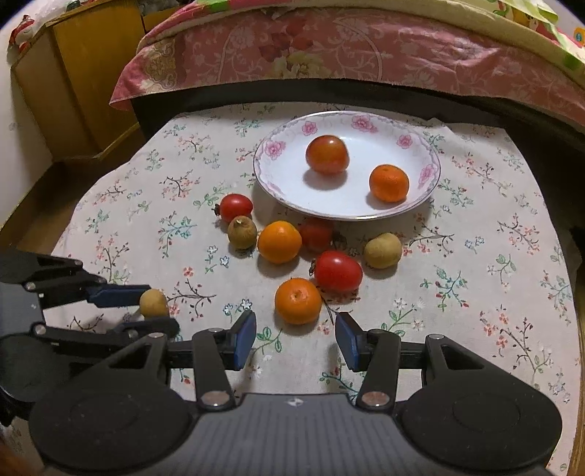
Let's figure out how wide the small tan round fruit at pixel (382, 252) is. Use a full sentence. The small tan round fruit at pixel (382, 252) measures 2.9cm across.
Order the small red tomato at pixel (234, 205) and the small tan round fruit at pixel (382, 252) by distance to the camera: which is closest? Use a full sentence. Of the two, the small red tomato at pixel (234, 205) and the small tan round fruit at pixel (382, 252), the one nearest the camera is the small tan round fruit.
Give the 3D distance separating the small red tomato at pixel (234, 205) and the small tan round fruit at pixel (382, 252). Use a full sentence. A straight line from the small red tomato at pixel (234, 205) to the small tan round fruit at pixel (382, 252) would be 13.1cm long.
